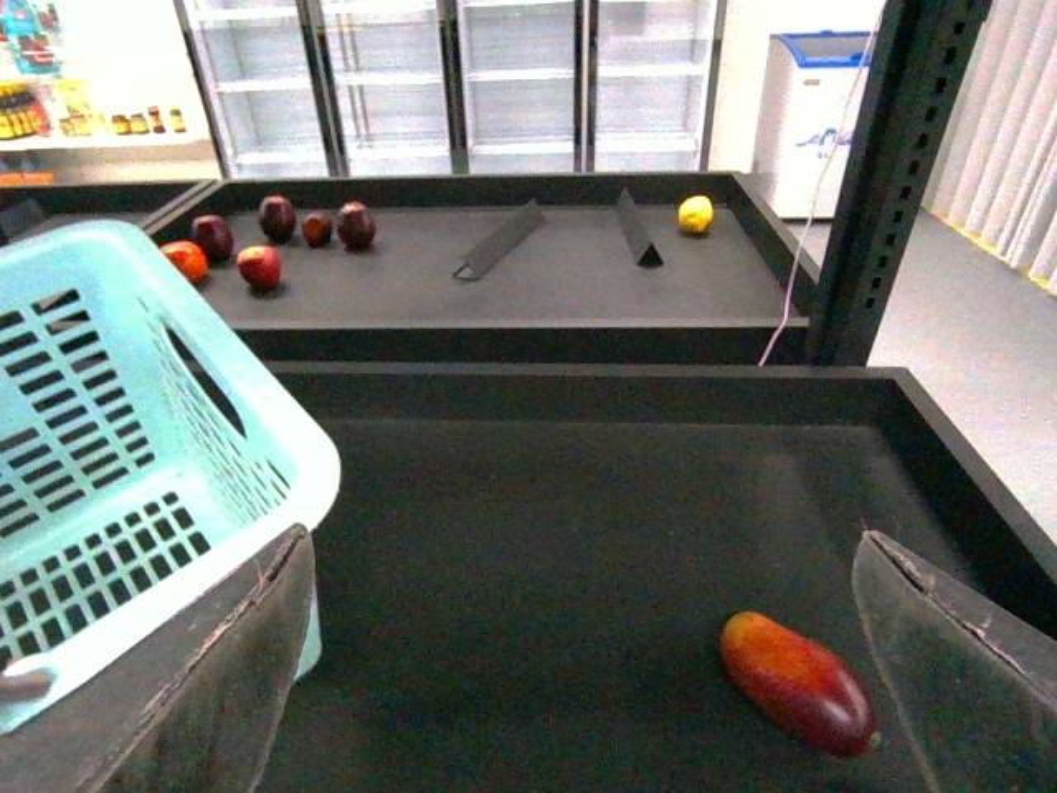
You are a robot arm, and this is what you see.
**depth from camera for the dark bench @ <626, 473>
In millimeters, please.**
Somewhere near 743 millimeters.

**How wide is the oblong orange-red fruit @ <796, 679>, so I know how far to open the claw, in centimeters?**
About 6.4 centimeters.

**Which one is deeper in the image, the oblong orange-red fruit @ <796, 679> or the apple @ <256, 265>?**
The apple, I'd say.

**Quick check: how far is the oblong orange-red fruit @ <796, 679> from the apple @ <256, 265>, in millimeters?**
Best guess: 1062 millimeters.

